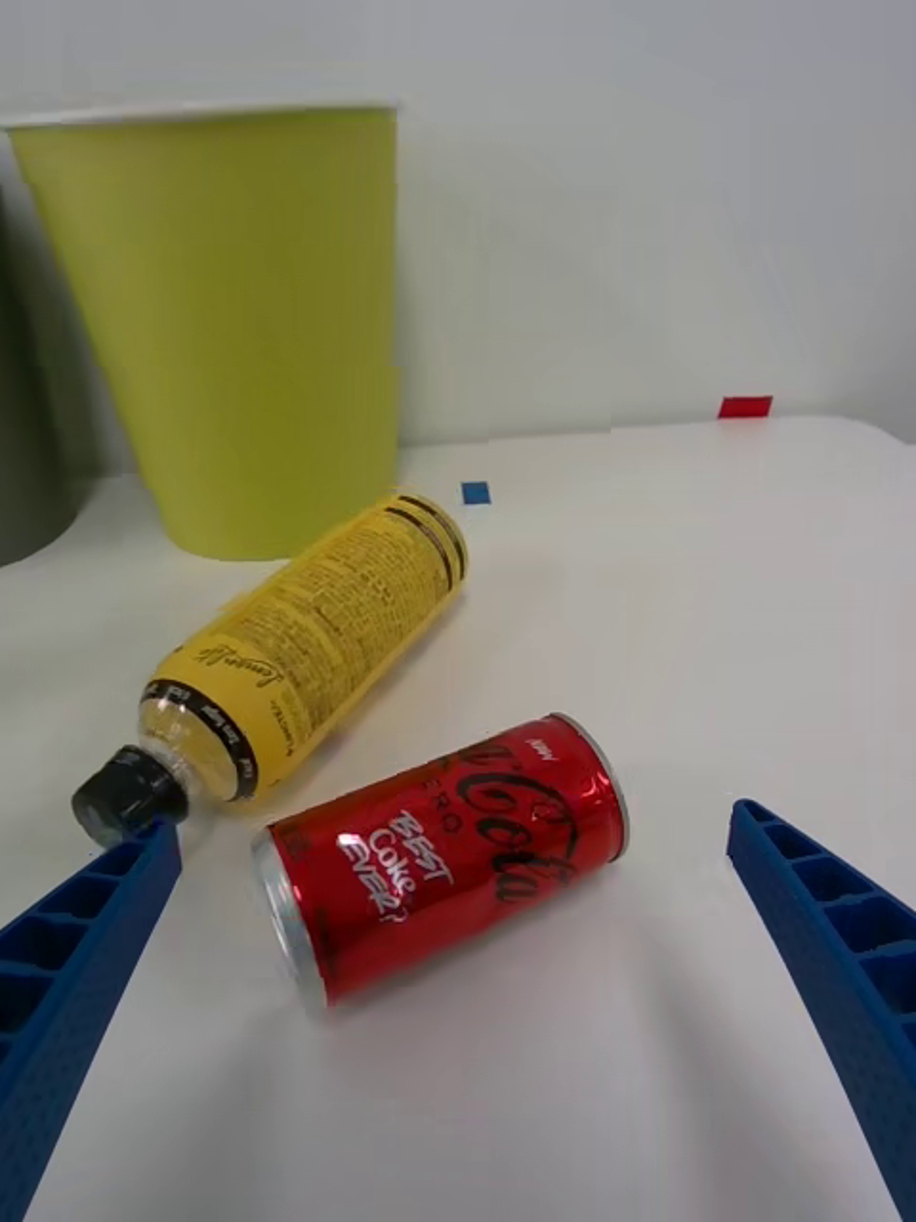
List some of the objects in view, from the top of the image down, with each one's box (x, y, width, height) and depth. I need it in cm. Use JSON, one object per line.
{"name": "yellow-green bin", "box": [10, 107, 387, 452], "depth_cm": 35.8}
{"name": "yellow bottle", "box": [73, 493, 395, 351], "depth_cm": 25.2}
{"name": "red soda can", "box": [254, 714, 374, 290], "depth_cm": 19.8}

